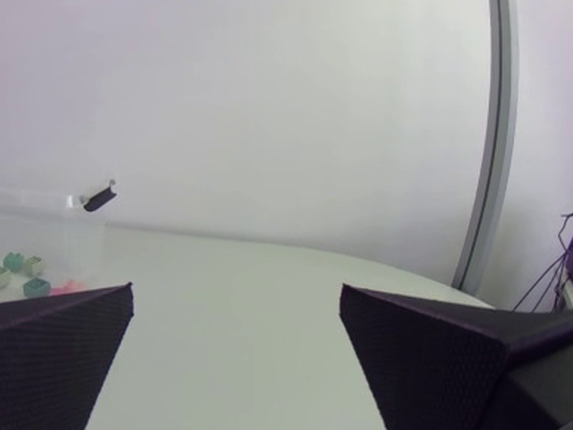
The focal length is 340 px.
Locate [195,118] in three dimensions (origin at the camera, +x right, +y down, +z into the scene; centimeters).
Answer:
(-20.5, -22.2, 73.0)

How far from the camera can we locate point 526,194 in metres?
0.946

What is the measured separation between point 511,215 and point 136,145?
1.153m

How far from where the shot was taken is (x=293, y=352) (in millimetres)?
411

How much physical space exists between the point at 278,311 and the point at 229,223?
0.346 m

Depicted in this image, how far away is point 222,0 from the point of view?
663mm

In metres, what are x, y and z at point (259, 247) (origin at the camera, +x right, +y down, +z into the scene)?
(-0.062, 0.075, 0.767)

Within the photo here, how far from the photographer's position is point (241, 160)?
0.772 metres

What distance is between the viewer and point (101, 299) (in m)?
0.075

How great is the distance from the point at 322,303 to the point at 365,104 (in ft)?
1.631

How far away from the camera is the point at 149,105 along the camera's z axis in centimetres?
70.3

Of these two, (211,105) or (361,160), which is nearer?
(211,105)

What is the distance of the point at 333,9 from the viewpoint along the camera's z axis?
0.709 metres

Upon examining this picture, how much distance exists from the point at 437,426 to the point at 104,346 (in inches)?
3.30

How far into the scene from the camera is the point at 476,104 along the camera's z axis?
83.3 centimetres

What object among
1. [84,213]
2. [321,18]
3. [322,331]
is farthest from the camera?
[321,18]

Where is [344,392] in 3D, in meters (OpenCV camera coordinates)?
(0.073, 0.204, 0.347)

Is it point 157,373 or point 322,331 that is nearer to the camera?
point 157,373

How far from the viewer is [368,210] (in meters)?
0.857

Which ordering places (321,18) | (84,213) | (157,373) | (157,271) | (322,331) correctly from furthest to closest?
(321,18), (157,271), (322,331), (84,213), (157,373)

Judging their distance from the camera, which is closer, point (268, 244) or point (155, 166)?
point (155, 166)

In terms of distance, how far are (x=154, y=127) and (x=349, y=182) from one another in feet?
1.606

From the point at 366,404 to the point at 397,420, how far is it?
312mm
